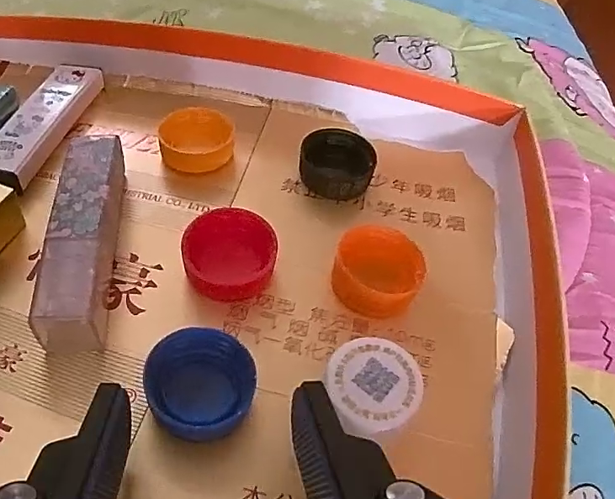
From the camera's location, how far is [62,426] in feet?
0.41

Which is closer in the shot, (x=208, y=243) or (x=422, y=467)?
(x=422, y=467)

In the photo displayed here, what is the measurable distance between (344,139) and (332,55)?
0.127 ft

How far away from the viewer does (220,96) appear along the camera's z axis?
0.23 metres

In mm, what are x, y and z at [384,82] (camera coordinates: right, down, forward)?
(35, -72, 215)

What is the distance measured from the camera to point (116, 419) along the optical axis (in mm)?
101

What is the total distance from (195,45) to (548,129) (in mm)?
188

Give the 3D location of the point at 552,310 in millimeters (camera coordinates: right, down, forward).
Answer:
(78, 18, 149)

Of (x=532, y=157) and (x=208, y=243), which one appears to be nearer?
(x=208, y=243)

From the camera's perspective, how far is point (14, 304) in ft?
0.49

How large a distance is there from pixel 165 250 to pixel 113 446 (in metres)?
0.09

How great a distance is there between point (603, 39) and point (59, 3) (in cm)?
71.6

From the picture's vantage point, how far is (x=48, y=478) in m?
0.08

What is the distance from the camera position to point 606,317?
0.613 ft

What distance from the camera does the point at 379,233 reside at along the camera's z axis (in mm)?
176

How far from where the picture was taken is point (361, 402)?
13.5cm

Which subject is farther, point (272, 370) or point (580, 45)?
point (580, 45)
